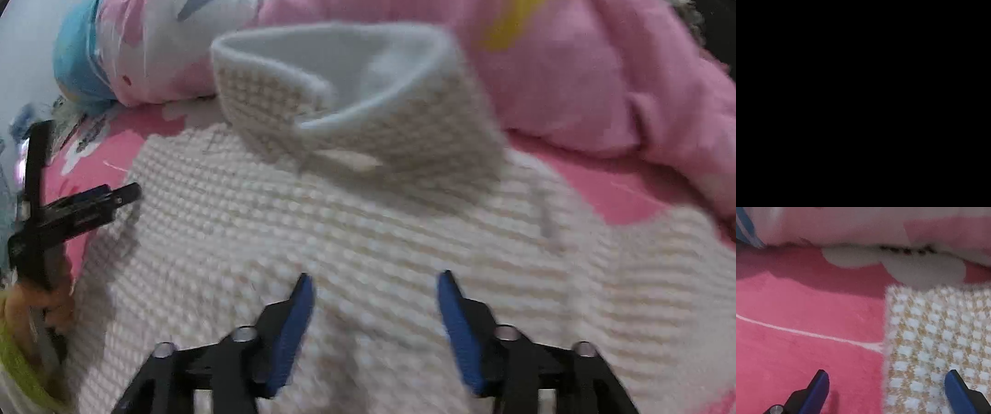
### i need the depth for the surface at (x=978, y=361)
Its depth is about 12.1 cm.

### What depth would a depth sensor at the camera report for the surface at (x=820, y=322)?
That's 18.3 cm.

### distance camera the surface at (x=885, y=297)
Close to 19.8 cm.

